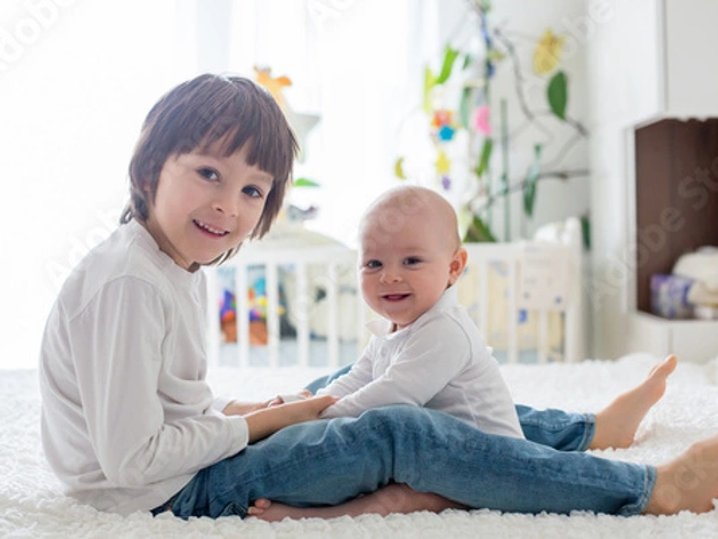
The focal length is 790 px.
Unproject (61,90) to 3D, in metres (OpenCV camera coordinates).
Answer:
(-0.89, -0.53, 2.36)

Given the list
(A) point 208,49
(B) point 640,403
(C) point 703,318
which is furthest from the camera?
(A) point 208,49

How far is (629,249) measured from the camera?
239cm

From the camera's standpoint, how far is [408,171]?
2823 millimetres

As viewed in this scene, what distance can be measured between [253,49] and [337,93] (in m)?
0.34

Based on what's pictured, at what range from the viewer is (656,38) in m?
2.13

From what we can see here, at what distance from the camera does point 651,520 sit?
35.5 inches

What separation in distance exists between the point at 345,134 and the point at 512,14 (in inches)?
30.2

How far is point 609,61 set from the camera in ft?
8.47

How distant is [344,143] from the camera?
2803 millimetres

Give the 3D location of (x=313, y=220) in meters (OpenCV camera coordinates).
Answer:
(-0.15, -0.16, 2.58)

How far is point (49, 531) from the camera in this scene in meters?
0.88

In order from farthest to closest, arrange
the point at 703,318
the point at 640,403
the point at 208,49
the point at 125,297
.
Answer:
the point at 208,49, the point at 703,318, the point at 640,403, the point at 125,297

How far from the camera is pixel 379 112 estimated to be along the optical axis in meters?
2.81

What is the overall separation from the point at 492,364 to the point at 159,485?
18.4 inches

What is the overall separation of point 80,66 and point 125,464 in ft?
5.92

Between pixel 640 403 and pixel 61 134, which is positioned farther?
pixel 61 134

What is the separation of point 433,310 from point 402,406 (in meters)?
0.18

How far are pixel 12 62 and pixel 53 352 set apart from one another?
1660 millimetres

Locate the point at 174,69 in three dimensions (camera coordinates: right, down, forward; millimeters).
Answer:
(-593, -643, 2547)

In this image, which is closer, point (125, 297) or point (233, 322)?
point (125, 297)

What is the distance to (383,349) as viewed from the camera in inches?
45.0
